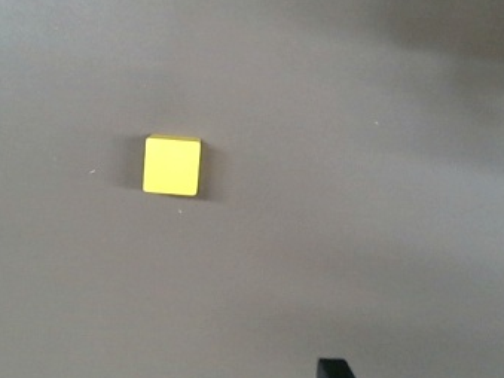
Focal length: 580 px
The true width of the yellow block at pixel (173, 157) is 5 cm.
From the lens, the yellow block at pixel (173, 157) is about 53 cm away.
